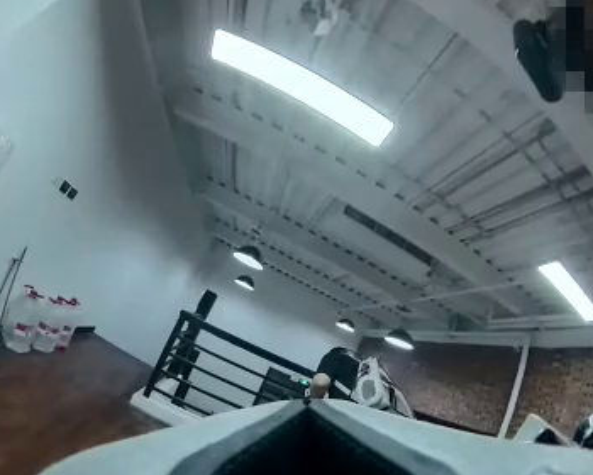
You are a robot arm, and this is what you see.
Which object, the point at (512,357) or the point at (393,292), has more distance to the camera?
The point at (393,292).

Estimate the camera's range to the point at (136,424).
1.51 m.

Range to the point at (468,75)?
1.38 m.

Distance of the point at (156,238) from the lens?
3.76 m.

